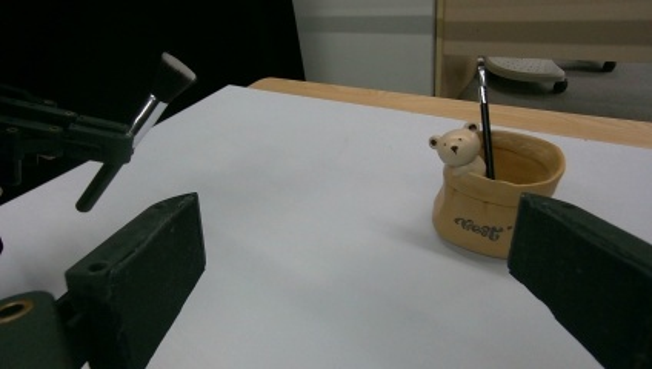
measured distance point (246,335) to the tan ceramic cup located at (492,200) (m) = 0.20
the tan ceramic cup located at (492,200) range from camera (m) = 0.23
point (349,26) z distance from camera (m) = 1.57
depth at point (589,86) (m) = 1.61
lens-to-point (580,106) distance (m) = 1.49
point (246,335)-point (326,57) closer to camera = point (246,335)
point (329,57) observed depth (m) = 1.73
